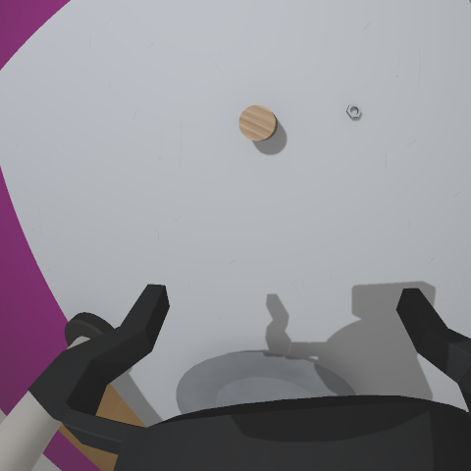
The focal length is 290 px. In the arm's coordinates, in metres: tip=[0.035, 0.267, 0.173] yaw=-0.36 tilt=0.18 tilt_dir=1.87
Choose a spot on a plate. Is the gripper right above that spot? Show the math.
Plate: at (255, 381)
Where the gripper would land: (293, 220)
Offset right in the image ~ -0.029 m
Offset up in the image ~ -0.179 m
Image right, in the arm's axes = (cos(yaw), sin(yaw)) = (cos(-0.36), sin(-0.36)) = (0.936, -0.352)
Image up, in the arm's axes = (-sin(yaw), cos(yaw)) = (0.352, 0.936)
Move = offset right * image right + offset up * image up = -0.029 * (0.936, -0.352) + (-0.179) * (0.352, 0.936) = (-0.090, -0.157) m
Goal = tip + move = (0.035, 0.267) + (-0.090, -0.157) = (-0.055, 0.110) m
Length of the move = sqrt((-0.090)**2 + (-0.157)**2) = 0.181 m
Lined up (within 0.02 m)? 0.181 >= 0.02, so no
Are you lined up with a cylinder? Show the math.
Cylinder: at (258, 123)
Where the gripper would land: (293, 220)
Offset right in the image ~ -0.027 m
Offset up in the image ~ 0.073 m
Image right, in the arm's axes = (cos(yaw), sin(yaw)) = (cos(-0.36), sin(-0.36)) = (0.936, -0.352)
Image up, in the arm's axes = (-sin(yaw), cos(yaw)) = (0.352, 0.936)
Move = offset right * image right + offset up * image up = -0.027 * (0.936, -0.352) + 0.073 * (0.352, 0.936) = (0.000, 0.078) m
Goal = tip + move = (0.035, 0.267) + (0.000, 0.078) = (0.035, 0.345) m
Length of the move = sqrt(0.000**2 + 0.078**2) = 0.078 m
Lined up (within 0.02 m)? 0.078 >= 0.02, so no
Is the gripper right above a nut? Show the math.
Nut: at (355, 106)
Where the gripper would land: (293, 220)
Offset right in the image ~ 0.042 m
Offset up in the image ~ 0.091 m
Image right, in the arm's axes = (cos(yaw), sin(yaw)) = (cos(-0.36), sin(-0.36)) = (0.936, -0.352)
Image up, in the arm's axes = (-sin(yaw), cos(yaw)) = (0.352, 0.936)
Move = offset right * image right + offset up * image up = 0.042 * (0.936, -0.352) + 0.091 * (0.352, 0.936) = (0.071, 0.070) m
Goal = tip + move = (0.035, 0.267) + (0.071, 0.070) = (0.106, 0.337) m
Length of the move = sqrt(0.071**2 + 0.070**2) = 0.100 m
Lined up (within 0.02 m)? 0.100 >= 0.02, so no
